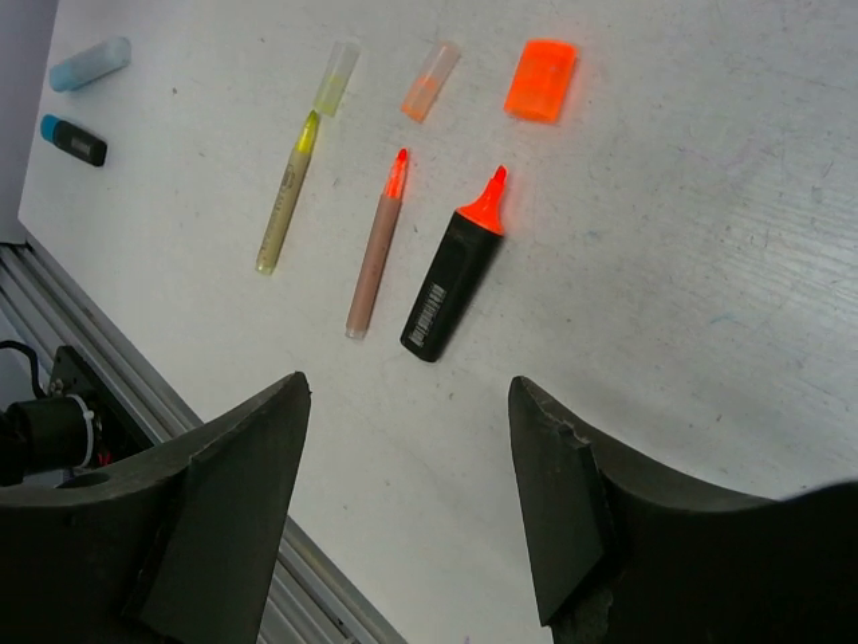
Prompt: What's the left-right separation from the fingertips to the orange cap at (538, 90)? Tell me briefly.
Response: 2.1 inches right to line up with the orange cap at (538, 90).

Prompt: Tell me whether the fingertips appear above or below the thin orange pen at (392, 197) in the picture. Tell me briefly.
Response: The fingertips appear below the thin orange pen at (392, 197) in the picture.

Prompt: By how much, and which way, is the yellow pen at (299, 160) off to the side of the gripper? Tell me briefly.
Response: Maybe 2.9 inches left.

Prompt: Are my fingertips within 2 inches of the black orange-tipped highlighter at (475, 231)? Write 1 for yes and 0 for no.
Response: 0

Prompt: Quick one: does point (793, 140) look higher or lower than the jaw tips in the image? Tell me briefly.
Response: In the image, point (793, 140) appears higher than the jaw tips.

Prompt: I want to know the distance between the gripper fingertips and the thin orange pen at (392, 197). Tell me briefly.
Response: It's 6.2 inches.

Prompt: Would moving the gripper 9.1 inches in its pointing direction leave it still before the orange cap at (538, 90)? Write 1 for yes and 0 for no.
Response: 0

